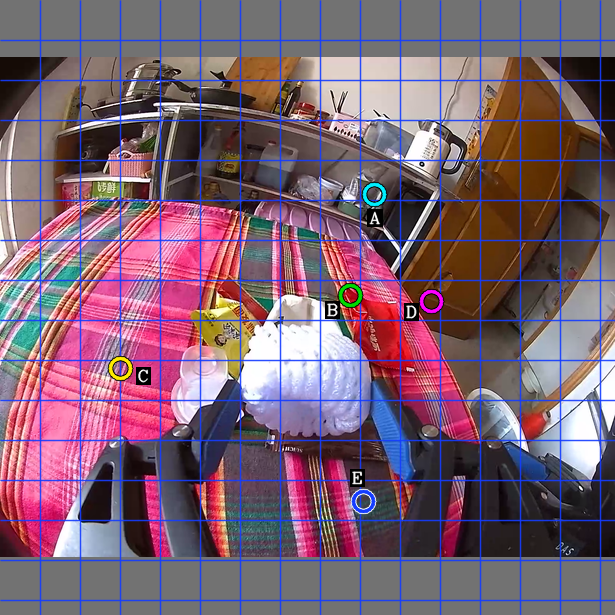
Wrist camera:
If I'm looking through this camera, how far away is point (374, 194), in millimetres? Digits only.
978
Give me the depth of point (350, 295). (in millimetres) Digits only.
249
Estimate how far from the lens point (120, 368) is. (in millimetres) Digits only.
122
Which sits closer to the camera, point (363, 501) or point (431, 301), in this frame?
point (363, 501)
